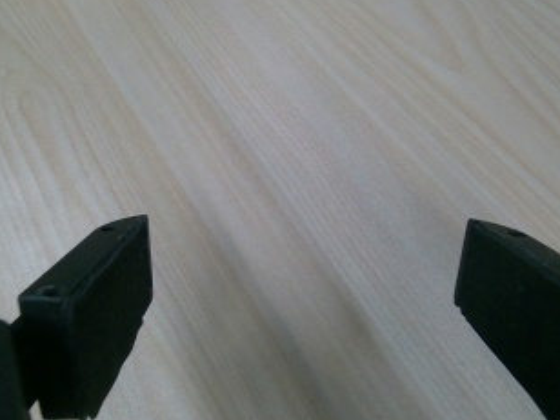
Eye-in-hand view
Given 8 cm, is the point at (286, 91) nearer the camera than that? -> No.
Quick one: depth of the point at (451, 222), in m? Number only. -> 0.153
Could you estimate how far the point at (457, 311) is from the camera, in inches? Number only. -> 5.6
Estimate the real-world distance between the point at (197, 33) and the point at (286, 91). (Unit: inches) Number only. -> 2.0
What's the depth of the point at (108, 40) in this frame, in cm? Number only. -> 17.1
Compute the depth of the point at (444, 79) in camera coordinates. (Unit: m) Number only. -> 0.173
